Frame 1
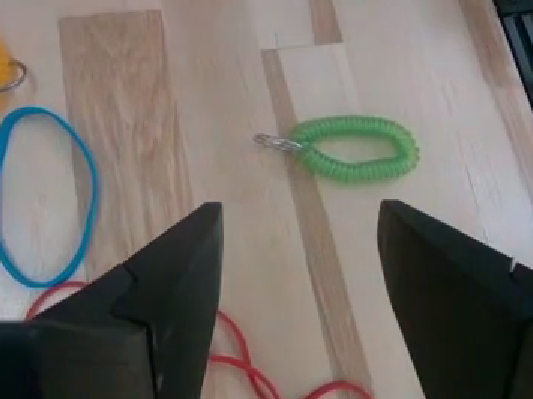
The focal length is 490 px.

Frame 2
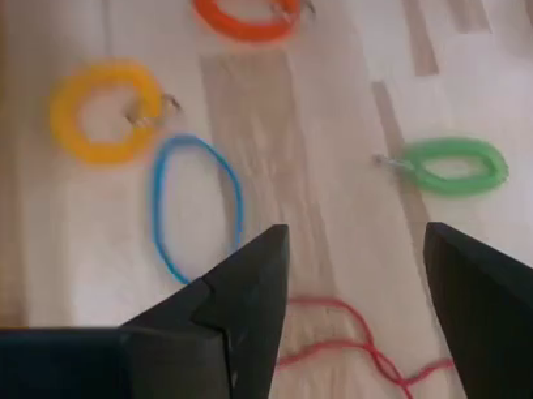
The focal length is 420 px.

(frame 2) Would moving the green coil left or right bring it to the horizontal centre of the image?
left
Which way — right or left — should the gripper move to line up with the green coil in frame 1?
right
